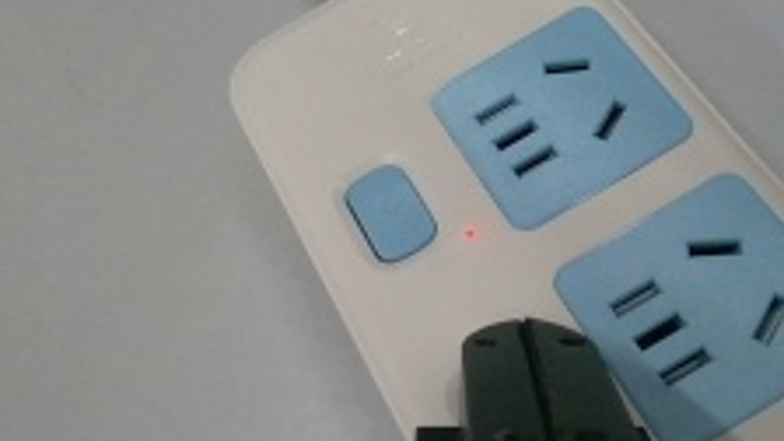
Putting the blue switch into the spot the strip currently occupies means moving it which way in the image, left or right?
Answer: right
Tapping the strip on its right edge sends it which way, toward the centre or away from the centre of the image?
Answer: toward the centre
